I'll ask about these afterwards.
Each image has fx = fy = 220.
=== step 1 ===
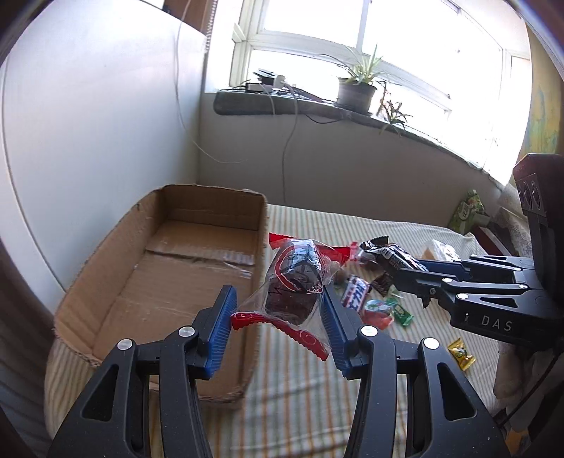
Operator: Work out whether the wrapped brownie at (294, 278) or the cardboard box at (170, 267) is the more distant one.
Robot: the cardboard box
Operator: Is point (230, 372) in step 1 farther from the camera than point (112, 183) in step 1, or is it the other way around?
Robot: point (112, 183) in step 1
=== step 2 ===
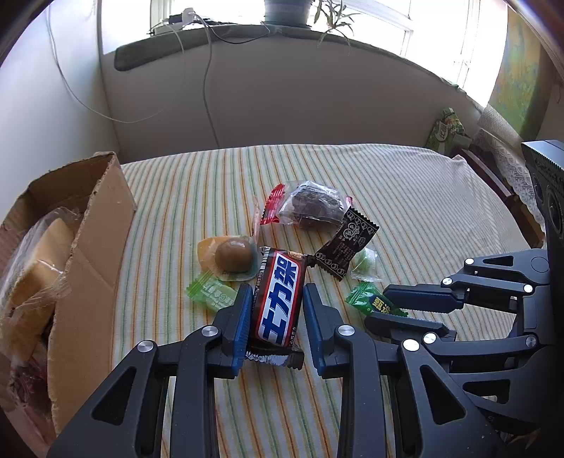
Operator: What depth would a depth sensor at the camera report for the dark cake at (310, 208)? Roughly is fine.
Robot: 16 centimetres
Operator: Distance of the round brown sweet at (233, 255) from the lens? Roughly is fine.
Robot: 14 centimetres
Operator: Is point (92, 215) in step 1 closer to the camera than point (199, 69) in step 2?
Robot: yep
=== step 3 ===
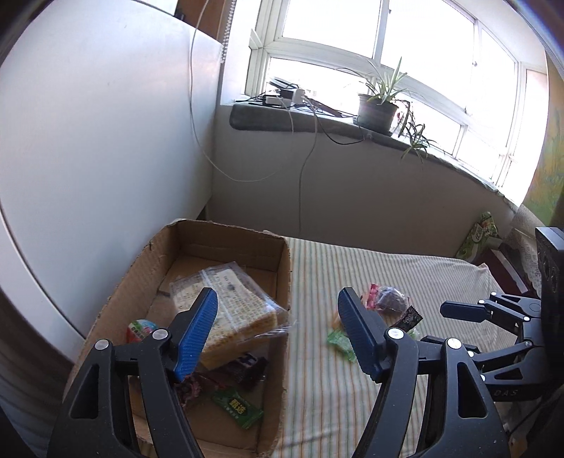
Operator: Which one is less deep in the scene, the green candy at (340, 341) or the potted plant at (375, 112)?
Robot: the green candy
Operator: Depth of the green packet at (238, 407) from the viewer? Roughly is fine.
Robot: 15 centimetres
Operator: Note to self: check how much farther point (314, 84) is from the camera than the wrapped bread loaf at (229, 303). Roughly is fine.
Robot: 91 centimetres
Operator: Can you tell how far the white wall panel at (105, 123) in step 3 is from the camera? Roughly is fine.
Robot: 17 centimetres
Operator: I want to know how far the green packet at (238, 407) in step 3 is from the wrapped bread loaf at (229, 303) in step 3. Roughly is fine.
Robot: 10 centimetres
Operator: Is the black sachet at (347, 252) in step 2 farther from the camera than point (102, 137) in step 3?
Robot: nope
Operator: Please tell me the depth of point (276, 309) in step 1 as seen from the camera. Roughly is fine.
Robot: 10 centimetres
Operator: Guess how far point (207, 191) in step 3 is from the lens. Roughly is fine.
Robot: 67 centimetres
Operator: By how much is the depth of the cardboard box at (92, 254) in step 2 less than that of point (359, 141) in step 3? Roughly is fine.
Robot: 48 centimetres
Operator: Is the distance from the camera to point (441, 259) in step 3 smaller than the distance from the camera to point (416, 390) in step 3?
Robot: nope
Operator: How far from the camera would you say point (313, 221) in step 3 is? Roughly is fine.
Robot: 74 centimetres
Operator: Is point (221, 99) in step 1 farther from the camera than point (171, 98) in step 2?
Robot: yep
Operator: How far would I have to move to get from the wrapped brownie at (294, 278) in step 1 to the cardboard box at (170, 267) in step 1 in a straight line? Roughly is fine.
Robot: 20 centimetres
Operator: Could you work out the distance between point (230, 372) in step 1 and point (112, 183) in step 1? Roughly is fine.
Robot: 31 centimetres
